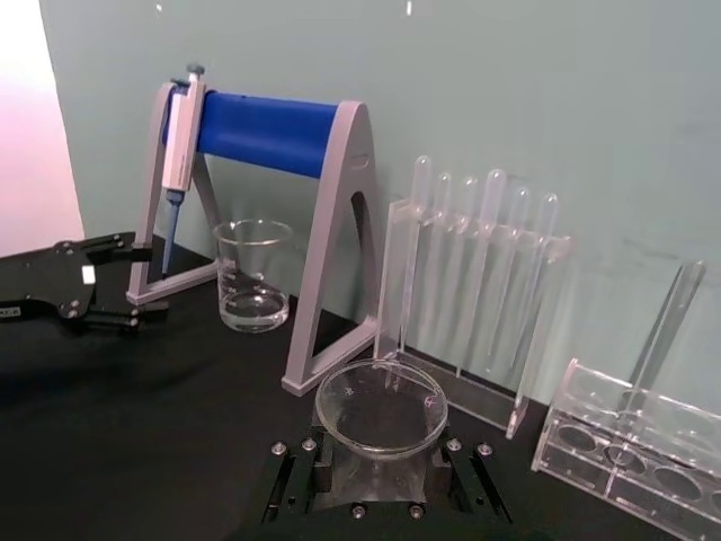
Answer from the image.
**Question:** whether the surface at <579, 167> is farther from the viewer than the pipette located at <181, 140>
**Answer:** no

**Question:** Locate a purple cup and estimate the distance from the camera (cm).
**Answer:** not in this picture

